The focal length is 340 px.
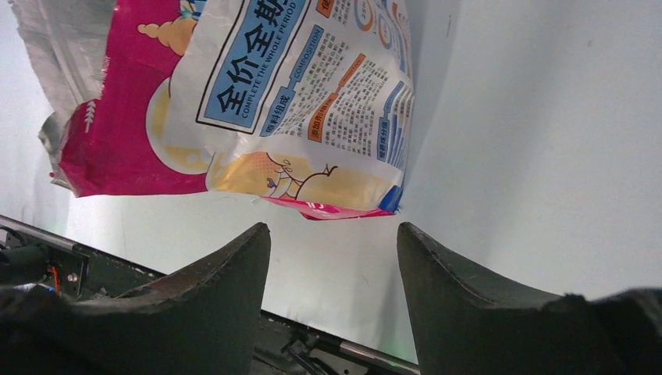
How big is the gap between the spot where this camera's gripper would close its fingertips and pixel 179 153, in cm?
8.5

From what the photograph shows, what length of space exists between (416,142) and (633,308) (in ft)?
1.21

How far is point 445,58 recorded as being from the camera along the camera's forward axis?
14.99 inches

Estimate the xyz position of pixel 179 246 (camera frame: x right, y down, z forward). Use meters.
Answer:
(-0.229, 0.087, 0.497)

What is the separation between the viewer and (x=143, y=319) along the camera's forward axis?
5.2 centimetres

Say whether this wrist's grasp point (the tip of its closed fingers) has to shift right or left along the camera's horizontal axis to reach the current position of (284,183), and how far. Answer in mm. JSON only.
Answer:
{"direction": "left", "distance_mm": 32}

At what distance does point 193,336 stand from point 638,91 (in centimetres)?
43.1

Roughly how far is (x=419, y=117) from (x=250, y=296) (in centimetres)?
32.5

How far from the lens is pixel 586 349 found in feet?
0.14

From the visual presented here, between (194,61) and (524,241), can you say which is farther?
(524,241)

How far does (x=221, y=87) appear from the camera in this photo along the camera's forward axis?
16.6 centimetres

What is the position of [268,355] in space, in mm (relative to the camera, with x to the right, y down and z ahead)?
(-87, 223, 444)

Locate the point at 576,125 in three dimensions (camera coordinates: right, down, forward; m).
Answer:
(0.248, -0.064, 0.340)

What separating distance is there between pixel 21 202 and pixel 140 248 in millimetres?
295

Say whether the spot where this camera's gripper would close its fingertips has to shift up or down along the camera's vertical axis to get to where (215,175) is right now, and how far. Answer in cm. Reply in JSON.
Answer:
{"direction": "up", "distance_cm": 2.5}

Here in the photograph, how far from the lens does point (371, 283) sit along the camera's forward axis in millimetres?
406

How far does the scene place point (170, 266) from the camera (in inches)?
19.77

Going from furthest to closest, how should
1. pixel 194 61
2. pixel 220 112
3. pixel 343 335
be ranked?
pixel 343 335, pixel 220 112, pixel 194 61

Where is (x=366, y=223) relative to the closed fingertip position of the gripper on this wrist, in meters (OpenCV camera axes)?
(0.040, 0.025, 0.259)

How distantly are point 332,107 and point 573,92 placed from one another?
0.887 feet

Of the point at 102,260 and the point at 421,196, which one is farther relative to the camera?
the point at 102,260

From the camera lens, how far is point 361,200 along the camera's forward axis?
263mm

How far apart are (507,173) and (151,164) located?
340mm

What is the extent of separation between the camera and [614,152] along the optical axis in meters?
0.33

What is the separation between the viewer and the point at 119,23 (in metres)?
0.12

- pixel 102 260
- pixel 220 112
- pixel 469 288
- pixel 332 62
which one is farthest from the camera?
pixel 102 260

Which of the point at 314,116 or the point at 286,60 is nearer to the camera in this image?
the point at 286,60
